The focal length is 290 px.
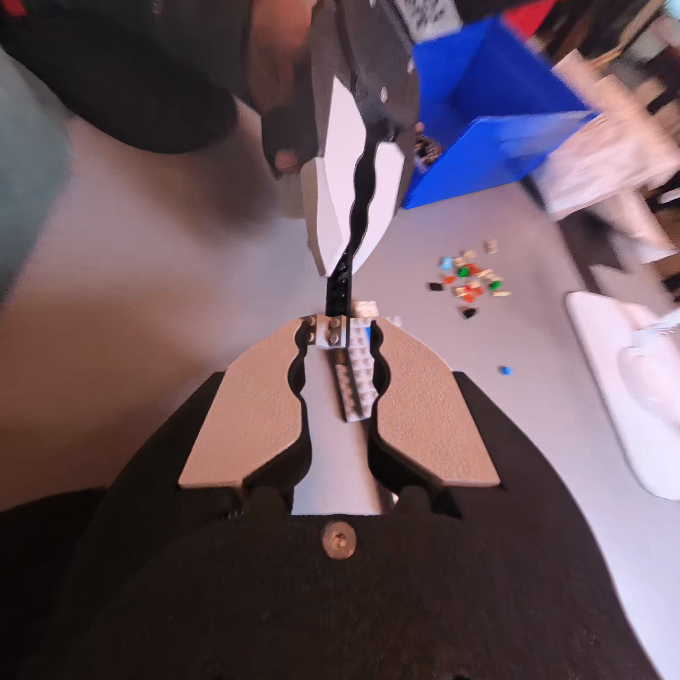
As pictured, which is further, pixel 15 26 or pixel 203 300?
pixel 15 26

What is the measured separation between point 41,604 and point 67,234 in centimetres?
19.7

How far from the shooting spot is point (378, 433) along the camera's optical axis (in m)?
0.073

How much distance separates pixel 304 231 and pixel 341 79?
0.406ft

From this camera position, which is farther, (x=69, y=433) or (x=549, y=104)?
(x=549, y=104)

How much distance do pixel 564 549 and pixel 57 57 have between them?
405 mm

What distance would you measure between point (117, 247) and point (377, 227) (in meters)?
0.176

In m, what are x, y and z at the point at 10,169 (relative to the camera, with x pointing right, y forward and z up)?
(-0.174, 0.151, 0.090)

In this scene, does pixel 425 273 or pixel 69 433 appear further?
pixel 425 273

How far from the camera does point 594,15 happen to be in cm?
227.8

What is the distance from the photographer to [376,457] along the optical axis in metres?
0.074

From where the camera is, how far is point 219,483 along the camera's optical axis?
6.2 cm

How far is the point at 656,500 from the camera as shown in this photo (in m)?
0.262

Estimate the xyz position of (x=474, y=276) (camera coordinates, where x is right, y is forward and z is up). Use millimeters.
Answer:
(145, 308, 69)

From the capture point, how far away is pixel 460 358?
25.3cm

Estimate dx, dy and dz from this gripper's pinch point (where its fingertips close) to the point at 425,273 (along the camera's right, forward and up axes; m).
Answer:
(0.086, 0.139, 0.057)

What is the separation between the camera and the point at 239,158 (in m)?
0.266

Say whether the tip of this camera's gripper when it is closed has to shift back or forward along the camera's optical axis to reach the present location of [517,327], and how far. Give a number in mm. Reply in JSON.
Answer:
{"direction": "forward", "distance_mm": 152}

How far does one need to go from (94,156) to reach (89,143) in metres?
0.014

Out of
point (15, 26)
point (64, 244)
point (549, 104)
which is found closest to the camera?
point (64, 244)

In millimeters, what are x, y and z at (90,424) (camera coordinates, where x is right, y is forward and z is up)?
(-131, 149, -44)

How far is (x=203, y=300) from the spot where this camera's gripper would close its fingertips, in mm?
110

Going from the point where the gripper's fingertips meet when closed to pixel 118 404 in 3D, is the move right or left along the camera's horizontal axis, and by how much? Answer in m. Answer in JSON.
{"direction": "left", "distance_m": 0.122}

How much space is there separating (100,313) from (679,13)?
22.277 feet

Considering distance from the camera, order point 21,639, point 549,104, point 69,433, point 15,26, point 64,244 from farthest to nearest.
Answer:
point 549,104 → point 15,26 → point 64,244 → point 69,433 → point 21,639

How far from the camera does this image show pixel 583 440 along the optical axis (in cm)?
26.2

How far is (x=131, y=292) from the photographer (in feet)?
0.604
